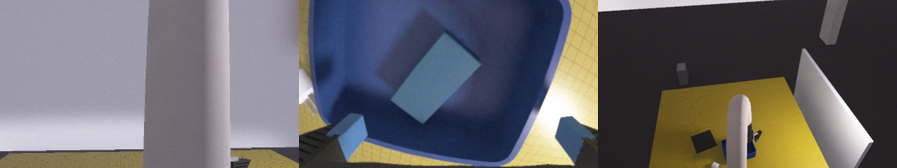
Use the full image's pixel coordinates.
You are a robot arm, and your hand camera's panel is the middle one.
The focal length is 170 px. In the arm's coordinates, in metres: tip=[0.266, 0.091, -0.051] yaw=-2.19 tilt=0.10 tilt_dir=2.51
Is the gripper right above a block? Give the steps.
Block: pixel (436, 77)
Where the gripper would land: (461, 90)
Gap right in the image ≈ -0.016 m
Gap up in the image ≈ 0.017 m
Image right, in the arm's axes = (cos(yaw), sin(yaw)) = (cos(-2.19), sin(-2.19)) = (-0.580, -0.814)
Image up, in the arm's axes = (-sin(yaw), cos(yaw)) = (0.814, -0.580)
Move = gap right × image right + gap up × image up = -0.016 × (-0.580, -0.814) + 0.017 × (0.814, -0.580) = (0.023, 0.003) m
Goal = tip + move = (0.266, 0.091) + (0.023, 0.003) = (0.289, 0.094) m
Distance to move = √(0.023² + 0.003²) = 0.023 m
Lined up (within 0.02 m)? 0.023 ≥ 0.02, so no
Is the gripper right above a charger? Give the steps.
Charger: pixel (301, 89)
Where the gripper would land: (461, 90)
Gap right in the image ≈ -0.148 m
Gap up in the image ≈ 0.004 m
Image right, in the arm's axes = (cos(yaw), sin(yaw)) = (cos(-2.19), sin(-2.19)) = (-0.580, -0.814)
Image up, in the arm's axes = (-sin(yaw), cos(yaw)) = (0.814, -0.580)
Move = gap right × image right + gap up × image up = -0.148 × (-0.580, -0.814) + 0.004 × (0.814, -0.580) = (0.089, 0.118) m
Goal = tip + move = (0.266, 0.091) + (0.089, 0.118) = (0.355, 0.209) m
Distance to move = √(0.089² + 0.118²) = 0.148 m
Lined up (within 0.02 m)? 0.148 ≥ 0.02, so no
